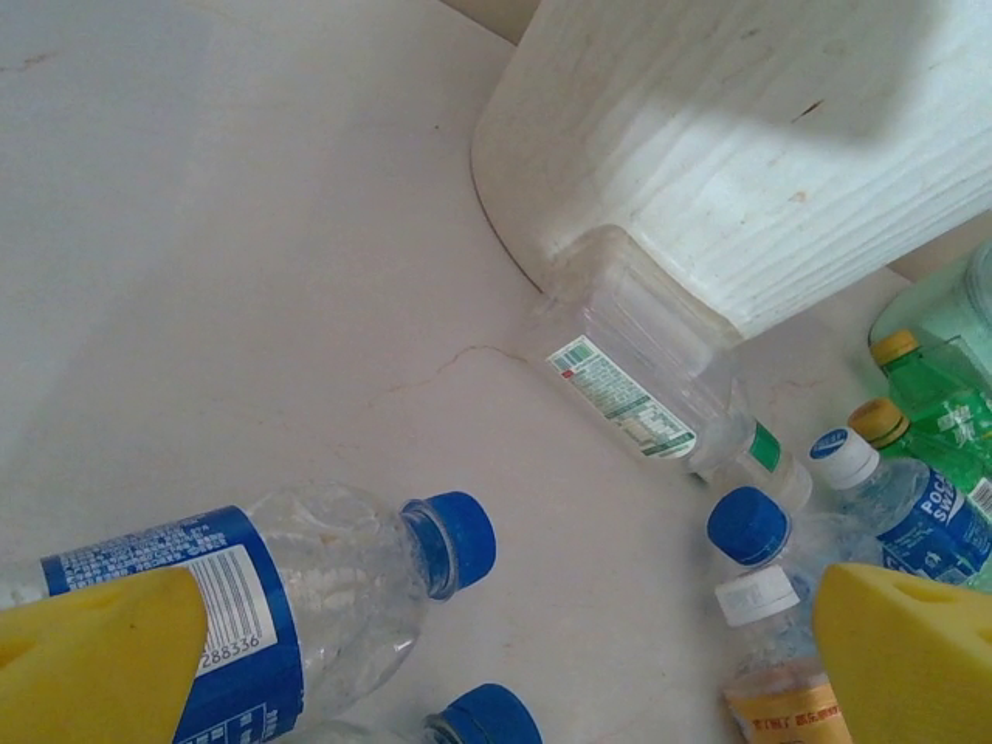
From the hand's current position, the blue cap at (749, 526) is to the right.
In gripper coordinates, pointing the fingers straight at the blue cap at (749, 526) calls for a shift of 4 in to the right and 4 in down.
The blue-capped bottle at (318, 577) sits 3 in from the gripper's fingertips.
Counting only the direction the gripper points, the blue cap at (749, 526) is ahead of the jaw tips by 6 in.
